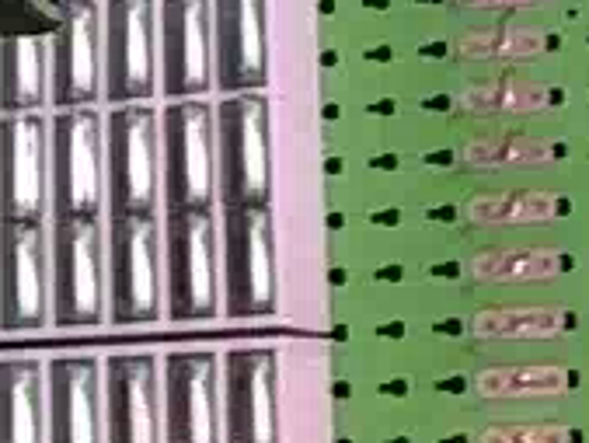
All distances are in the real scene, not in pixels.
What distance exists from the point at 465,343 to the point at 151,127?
0.996ft

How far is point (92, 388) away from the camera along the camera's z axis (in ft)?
1.757

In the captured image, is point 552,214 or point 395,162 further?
point 395,162

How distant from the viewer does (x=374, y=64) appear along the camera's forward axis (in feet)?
2.271

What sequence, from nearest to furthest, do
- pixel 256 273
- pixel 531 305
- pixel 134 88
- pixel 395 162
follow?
pixel 256 273 → pixel 134 88 → pixel 531 305 → pixel 395 162

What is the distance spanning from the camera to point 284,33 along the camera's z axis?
582mm

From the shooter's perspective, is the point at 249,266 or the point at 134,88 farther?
the point at 134,88

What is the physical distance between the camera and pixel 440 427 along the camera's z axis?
62.0 cm

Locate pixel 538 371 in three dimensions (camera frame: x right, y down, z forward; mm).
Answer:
(206, 126, 606)

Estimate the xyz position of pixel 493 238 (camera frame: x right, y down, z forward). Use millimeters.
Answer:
(173, 15, 638)

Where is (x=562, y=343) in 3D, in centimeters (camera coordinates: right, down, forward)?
(22.7, 10.3, 60.6)

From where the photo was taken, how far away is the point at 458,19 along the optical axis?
681mm

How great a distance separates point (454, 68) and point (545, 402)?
0.305m

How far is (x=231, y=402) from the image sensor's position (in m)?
0.510

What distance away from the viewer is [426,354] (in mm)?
634

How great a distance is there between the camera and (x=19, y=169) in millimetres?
581

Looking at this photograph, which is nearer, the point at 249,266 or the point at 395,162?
the point at 249,266

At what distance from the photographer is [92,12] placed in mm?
589

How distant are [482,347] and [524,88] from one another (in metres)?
0.230

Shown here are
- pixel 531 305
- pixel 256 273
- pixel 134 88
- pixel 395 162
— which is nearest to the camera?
pixel 256 273

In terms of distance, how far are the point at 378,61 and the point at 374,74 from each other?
0.043 ft

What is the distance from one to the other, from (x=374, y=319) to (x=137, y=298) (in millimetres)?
210

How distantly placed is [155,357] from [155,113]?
0.173m
